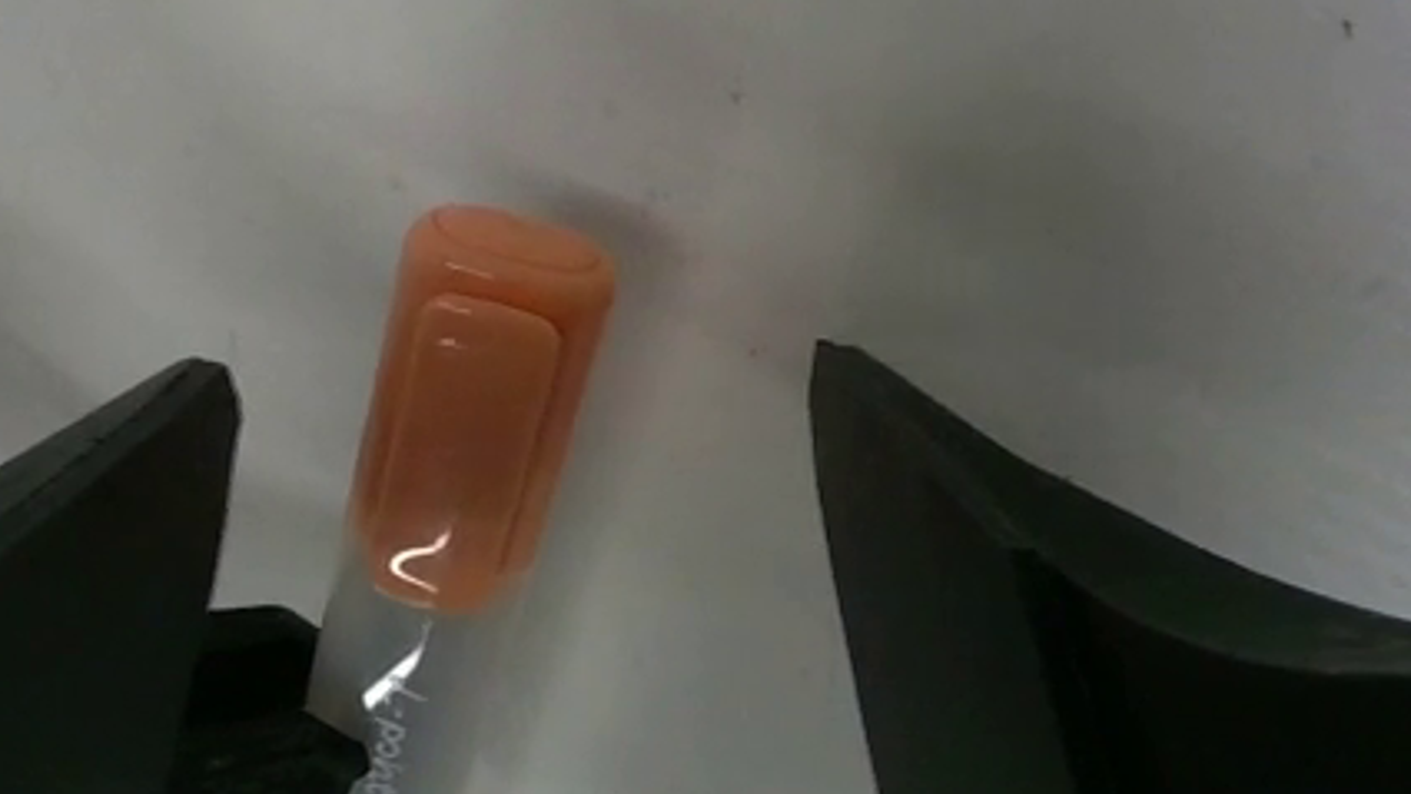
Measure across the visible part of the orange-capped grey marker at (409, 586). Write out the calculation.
Actual size ≈ 2.0 cm
Endpoints: (343, 567), (506, 614)
Size in the image = √((506 − 343)² + (614 − 567)²) = 170 px
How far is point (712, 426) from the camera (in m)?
0.169
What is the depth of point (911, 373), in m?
0.152
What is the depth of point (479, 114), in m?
0.180
